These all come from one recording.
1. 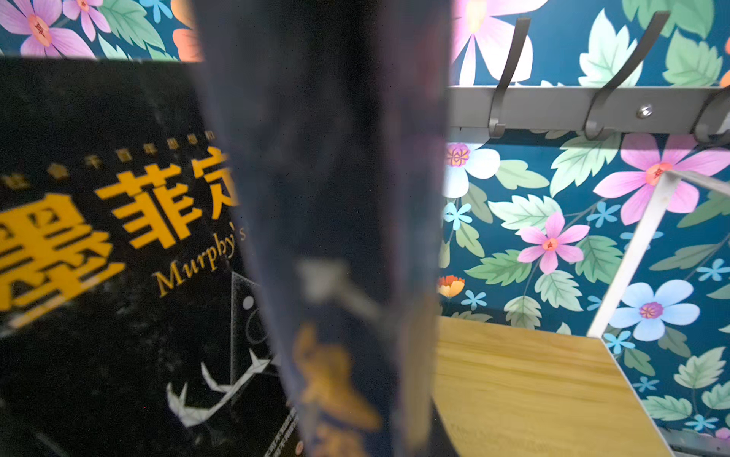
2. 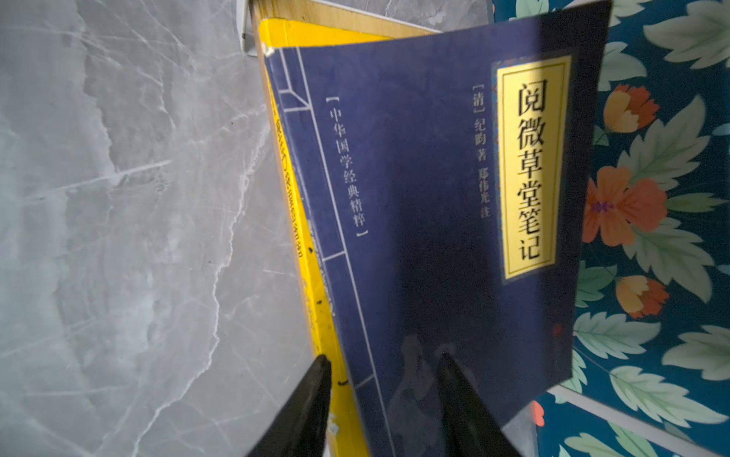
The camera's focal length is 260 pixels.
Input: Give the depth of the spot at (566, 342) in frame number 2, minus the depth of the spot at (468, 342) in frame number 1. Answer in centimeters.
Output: -7.7 centimeters.
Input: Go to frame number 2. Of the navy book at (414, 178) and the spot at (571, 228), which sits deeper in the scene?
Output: The spot at (571, 228).
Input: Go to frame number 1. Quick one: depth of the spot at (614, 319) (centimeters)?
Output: ~32.6 centimeters.
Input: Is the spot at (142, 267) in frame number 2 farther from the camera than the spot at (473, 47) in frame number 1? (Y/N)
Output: N.
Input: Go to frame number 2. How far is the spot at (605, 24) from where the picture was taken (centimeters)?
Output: ~11.2 centimeters.
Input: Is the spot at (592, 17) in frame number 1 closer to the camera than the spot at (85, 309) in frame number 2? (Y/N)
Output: N.
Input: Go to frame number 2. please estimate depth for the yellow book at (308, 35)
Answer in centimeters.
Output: ~11.5 centimeters.
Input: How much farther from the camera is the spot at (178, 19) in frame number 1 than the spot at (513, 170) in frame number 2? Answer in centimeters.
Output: 15.0 centimeters.
